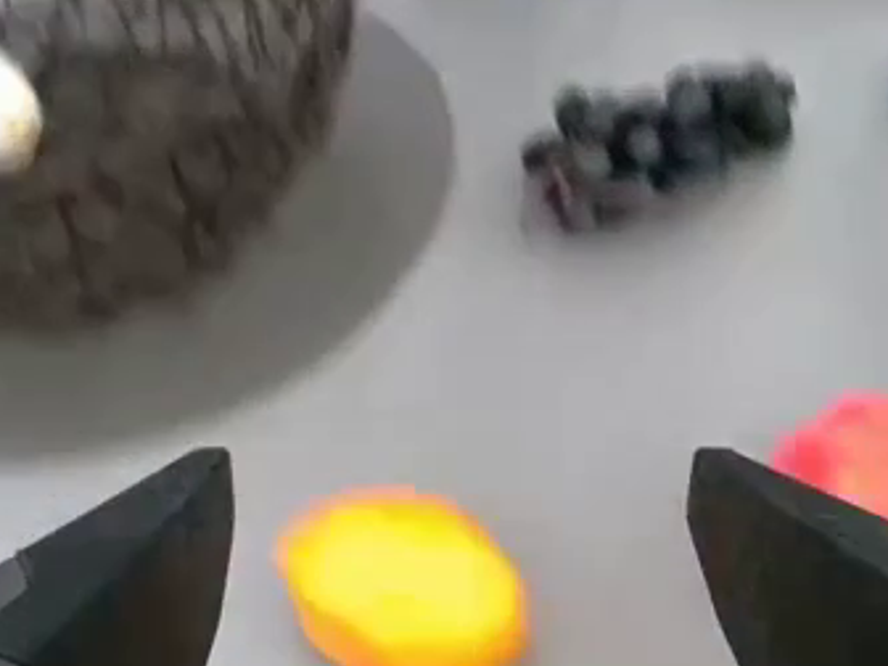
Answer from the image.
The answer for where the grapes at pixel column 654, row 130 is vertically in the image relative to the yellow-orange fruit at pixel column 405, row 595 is up.
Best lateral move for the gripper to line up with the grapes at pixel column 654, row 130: right.
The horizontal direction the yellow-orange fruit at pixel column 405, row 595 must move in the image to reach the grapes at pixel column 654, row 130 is right.
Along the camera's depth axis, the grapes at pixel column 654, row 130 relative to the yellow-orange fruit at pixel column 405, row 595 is farther.
